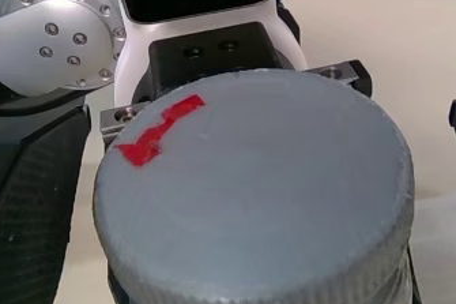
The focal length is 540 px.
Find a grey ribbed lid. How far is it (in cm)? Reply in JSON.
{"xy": [264, 222], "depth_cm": 7.0}
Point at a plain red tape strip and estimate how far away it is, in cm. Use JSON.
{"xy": [144, 150], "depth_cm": 8.3}
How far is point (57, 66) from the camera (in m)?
0.240
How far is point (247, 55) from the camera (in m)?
0.144
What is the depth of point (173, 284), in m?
0.066
